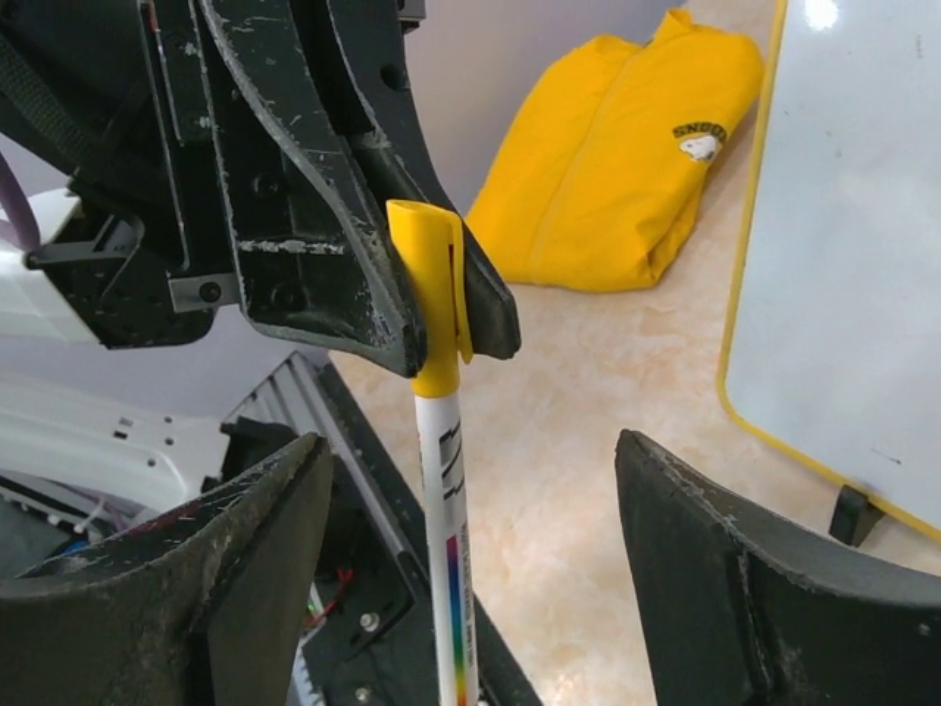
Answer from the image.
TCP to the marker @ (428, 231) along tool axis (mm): 20
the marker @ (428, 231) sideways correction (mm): 9 left
